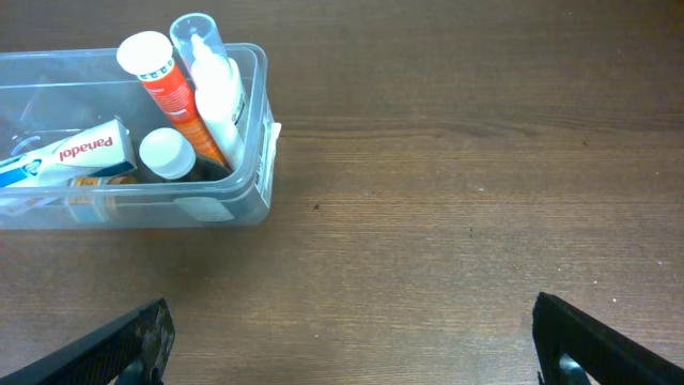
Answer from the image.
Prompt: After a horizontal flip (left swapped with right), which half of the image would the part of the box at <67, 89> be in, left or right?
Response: right

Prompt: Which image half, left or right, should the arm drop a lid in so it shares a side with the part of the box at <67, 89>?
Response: left

